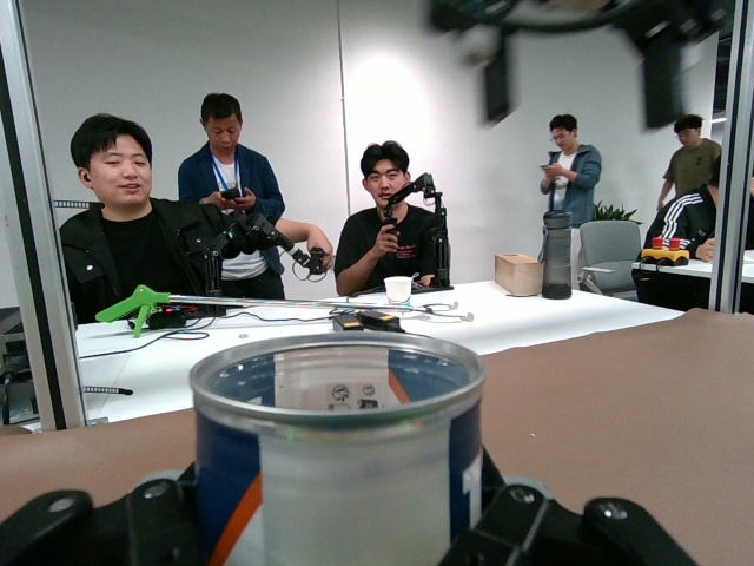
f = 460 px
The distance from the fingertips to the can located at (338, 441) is 7.9 centimetres.
